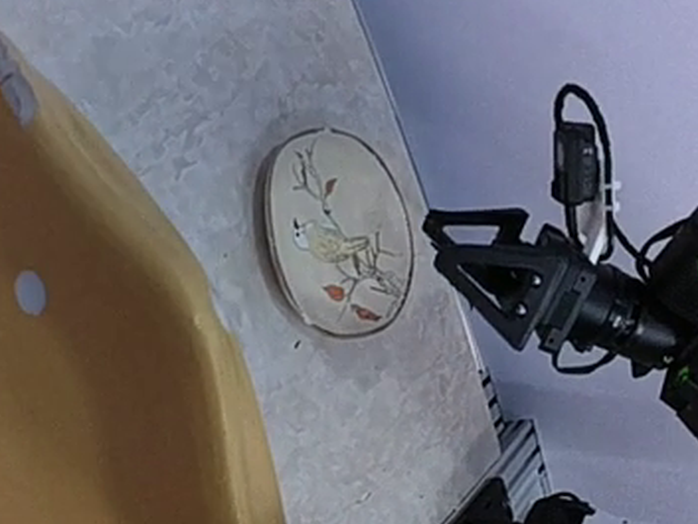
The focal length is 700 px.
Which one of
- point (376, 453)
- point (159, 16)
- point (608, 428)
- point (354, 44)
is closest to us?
point (159, 16)

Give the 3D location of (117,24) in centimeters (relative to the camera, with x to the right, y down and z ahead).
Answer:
(-18.3, -19.0, 51.5)

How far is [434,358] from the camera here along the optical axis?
2.483 ft

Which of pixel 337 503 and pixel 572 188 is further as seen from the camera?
pixel 337 503

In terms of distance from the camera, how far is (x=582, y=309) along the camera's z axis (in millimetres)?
441

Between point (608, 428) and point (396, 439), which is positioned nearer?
point (396, 439)

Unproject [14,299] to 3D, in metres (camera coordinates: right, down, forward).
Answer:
(-0.060, 0.007, 0.116)

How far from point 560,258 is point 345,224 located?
0.280 meters

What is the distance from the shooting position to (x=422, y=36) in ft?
2.654

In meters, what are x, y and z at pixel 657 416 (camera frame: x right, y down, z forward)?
(0.377, 0.188, 0.784)

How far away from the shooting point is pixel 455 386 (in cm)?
78.0

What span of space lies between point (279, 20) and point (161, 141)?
0.211 meters

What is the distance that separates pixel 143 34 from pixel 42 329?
477mm

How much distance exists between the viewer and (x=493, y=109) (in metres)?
0.787

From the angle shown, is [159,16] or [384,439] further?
[384,439]

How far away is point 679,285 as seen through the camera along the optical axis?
445 mm

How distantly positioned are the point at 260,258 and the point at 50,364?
1.562 feet

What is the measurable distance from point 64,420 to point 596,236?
40.1 centimetres

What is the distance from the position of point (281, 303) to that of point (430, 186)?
32.1cm

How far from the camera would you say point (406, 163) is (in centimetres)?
78.4

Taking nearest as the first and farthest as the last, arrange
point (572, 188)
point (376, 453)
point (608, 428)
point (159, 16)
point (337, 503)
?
point (572, 188), point (159, 16), point (337, 503), point (376, 453), point (608, 428)

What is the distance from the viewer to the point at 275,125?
0.632m

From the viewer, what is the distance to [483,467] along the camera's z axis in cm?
80.2
